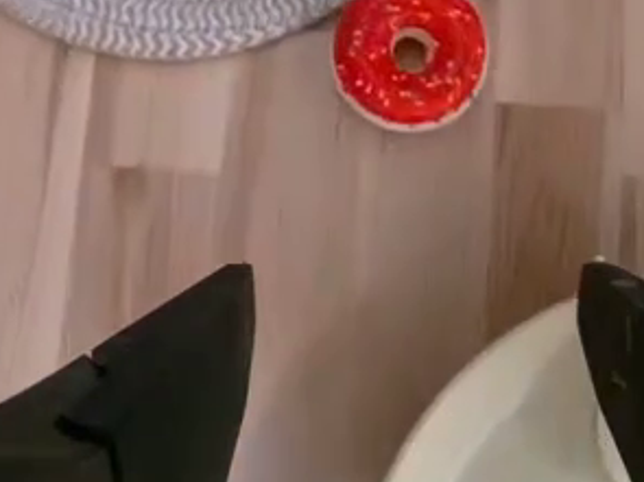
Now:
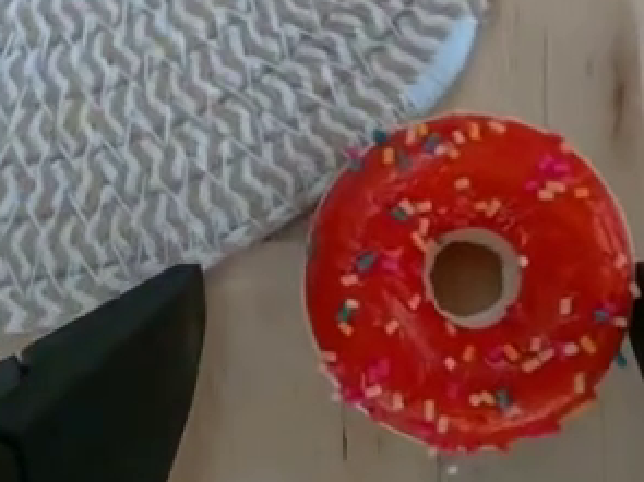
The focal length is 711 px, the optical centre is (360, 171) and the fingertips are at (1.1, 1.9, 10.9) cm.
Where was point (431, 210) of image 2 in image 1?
[399, 12]
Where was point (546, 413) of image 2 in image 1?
[435, 105]
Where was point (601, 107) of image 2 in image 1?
out of view
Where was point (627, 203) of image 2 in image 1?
[488, 26]
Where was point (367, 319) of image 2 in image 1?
[361, 51]
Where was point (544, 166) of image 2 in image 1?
[453, 2]
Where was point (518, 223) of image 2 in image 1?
[436, 26]
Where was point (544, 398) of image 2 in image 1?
[435, 102]
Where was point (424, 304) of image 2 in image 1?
[388, 55]
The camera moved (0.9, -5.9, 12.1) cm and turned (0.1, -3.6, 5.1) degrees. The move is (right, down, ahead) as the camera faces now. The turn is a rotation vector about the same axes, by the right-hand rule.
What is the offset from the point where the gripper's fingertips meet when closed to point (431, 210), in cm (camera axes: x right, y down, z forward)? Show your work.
In image 1: (399, 12)
Lens distortion: small
Corrected for the turn = (399, 12) rotated by (-0.1, 3.6, -5.1) degrees = (430, 8)
Parallax in y = 8 - 210 = -202 px
Pixels from centre = 8 - 171 = -163 px
Depth = (focal length · move down - pixels from centre · move ahead) / parallax = (711 · (-5.9) - (-163) · 12.1) / (-202) = (-4194.9 - (-1972.3)) / (-202) = -2222.6 / (-202) = 11.0 cm
Right of the camera = (x - centre x) · depth / focal length = (431 - 360) · 11.0 / 711 = 1.1 cm
Down from the camera = (y - centre y) · depth / focal length = (210 - 171) · 11.0 / 711 = 0.6 cm
Offset = (right, down, depth) - fingertips = (1.1, 0.6, 11.0) - (1.1, 1.9, 10.9) = (0.0, -1.3, 0.1) cm
Would the fingertips close on that exact spot? maybe
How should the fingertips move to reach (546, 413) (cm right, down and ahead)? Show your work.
In image 1: (435, 105)
Lens distortion: small
Corrected for the turn = (435, 105) rotated by (-0.1, 3.6, -5.1) degrees = (474, 97)
Parallax in y = 97 - 413 = -316 px
Pixels from centre = 97 - 171 = -74 px
Depth = (focal length · move down - pixels from centre · move ahead) / parallax = (711 · (-5.9) - (-74) · 12.1) / (-316) = (-4194.9 - (-895.4)) / (-316) = -3299.5 / (-316) = 10.4 cm
Right of the camera = (x - centre x) · depth / focal length = (546 - 360) · 10.4 / 711 = 2.7 cm
Down from the camera = (y - centre y) · depth / focal length = (413 - 171) · 10.4 / 711 = 3.5 cm
Offset = (right, down, depth) - fingertips = (2.7, 3.5, 10.4) - (1.1, 1.9, 10.9) = (1.6, 1.6, -0.5) cm
Would the fingertips close on that exact spot? maybe
